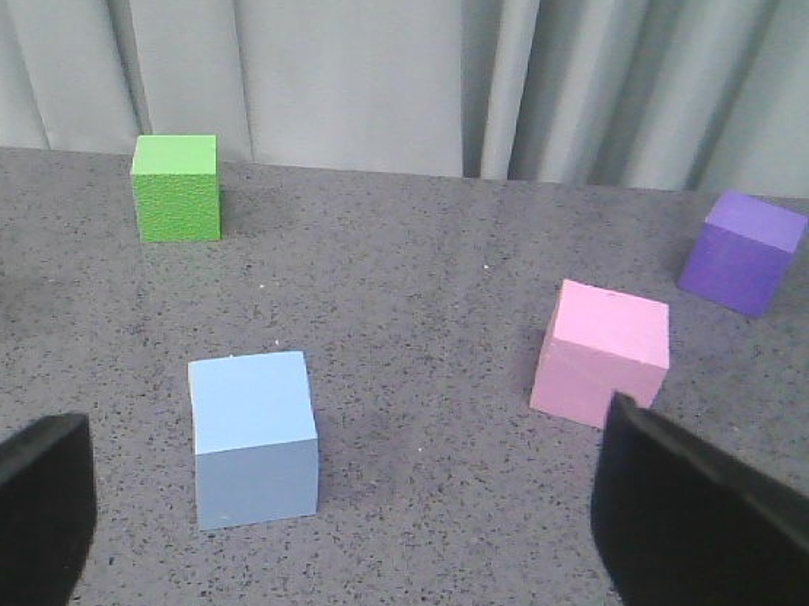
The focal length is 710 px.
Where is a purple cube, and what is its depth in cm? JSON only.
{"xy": [742, 254], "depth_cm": 50.4}
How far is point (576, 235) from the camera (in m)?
0.595
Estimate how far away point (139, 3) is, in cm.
55.9
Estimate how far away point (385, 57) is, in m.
0.601
